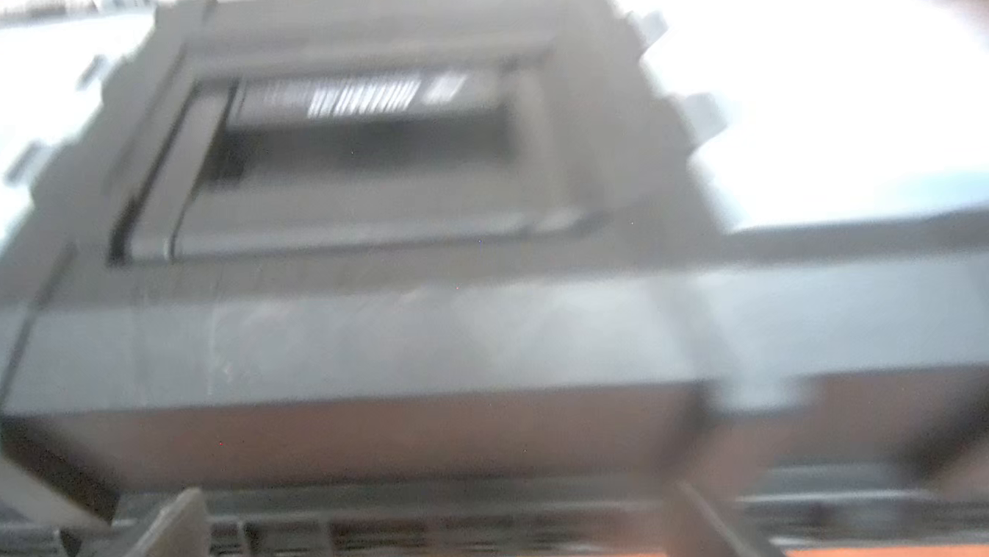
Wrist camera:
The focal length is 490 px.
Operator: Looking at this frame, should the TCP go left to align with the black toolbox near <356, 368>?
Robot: yes
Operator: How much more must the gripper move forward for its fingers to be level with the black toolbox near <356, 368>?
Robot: 26 mm
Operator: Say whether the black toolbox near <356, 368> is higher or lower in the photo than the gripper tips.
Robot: higher
